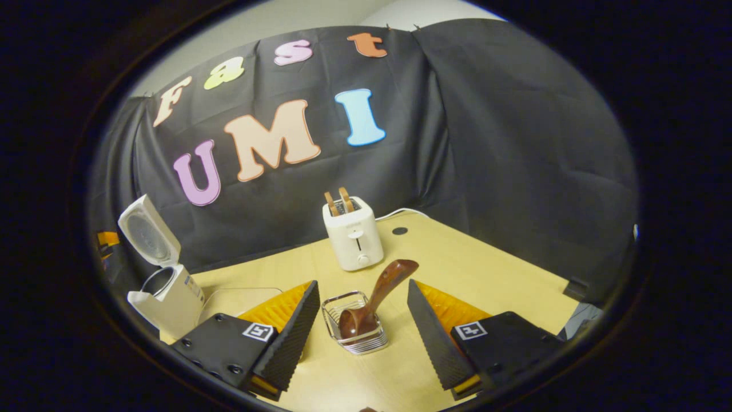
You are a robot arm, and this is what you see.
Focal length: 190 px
closer to camera (the wooden spoon at pixel (x=374, y=300) vs the spot at pixel (x=375, y=78)): The wooden spoon at pixel (x=374, y=300).
depth to the spot at pixel (x=325, y=136): 68 centimetres.
the spot at pixel (x=361, y=111) distance from lens: 68 centimetres.
range the spot at pixel (x=375, y=78) to the wooden spoon at pixel (x=374, y=300): 96 centimetres.
the spot at pixel (x=310, y=98) depth estimate: 61 centimetres.
distance from camera to the spot at pixel (x=233, y=146): 55 centimetres.
